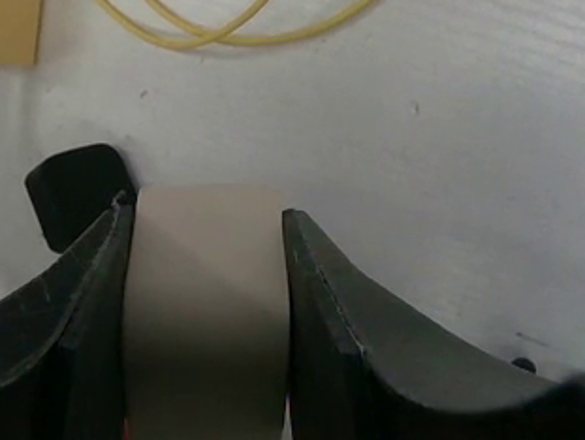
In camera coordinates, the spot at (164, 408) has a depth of 0.125 m.
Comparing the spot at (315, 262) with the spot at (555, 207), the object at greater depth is the spot at (555, 207).
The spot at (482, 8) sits 0.237 m from the camera.
